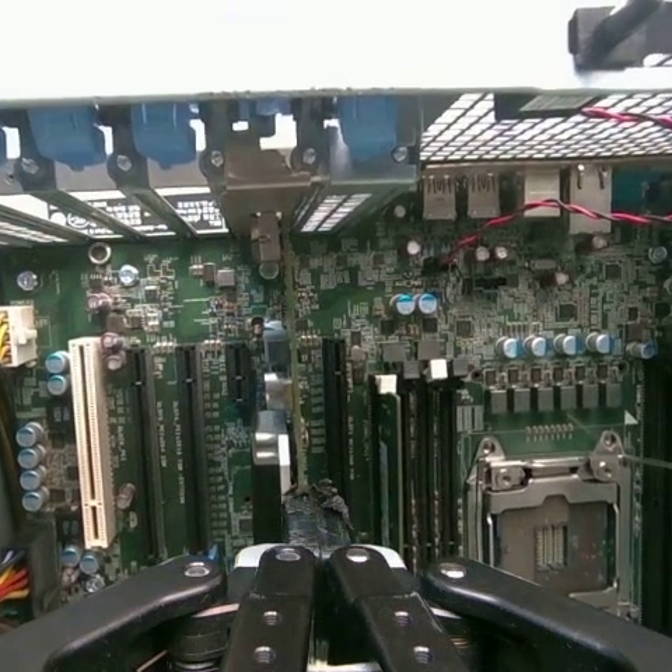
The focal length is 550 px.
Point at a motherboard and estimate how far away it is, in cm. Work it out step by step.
Location: (459, 399)
Edge pixels: (14, 376), (644, 400)
Span in the image = √((644 - 14)² + (400 - 376)²) = 630 px
Real span ≈ 27.4 cm
Distance = focal length · real span / span in the image = 550 · 27.4 / 630 = 23.9 cm
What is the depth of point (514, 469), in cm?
23.9
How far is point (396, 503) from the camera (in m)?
0.23
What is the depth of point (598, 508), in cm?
24.5
